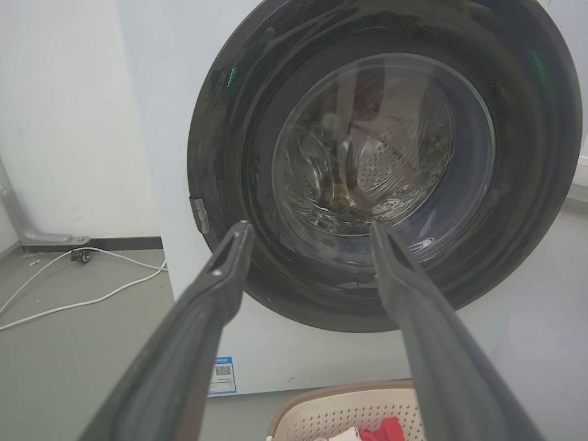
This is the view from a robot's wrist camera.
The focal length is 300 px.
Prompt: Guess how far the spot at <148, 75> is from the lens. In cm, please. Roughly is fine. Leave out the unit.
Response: 33

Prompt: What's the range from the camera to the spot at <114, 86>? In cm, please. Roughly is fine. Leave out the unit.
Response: 84

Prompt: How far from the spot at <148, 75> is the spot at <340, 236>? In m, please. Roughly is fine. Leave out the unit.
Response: 0.34

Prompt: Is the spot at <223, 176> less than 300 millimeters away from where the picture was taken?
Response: no

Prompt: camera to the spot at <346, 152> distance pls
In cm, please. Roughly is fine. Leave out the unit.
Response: 43

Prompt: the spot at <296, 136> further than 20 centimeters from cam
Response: yes

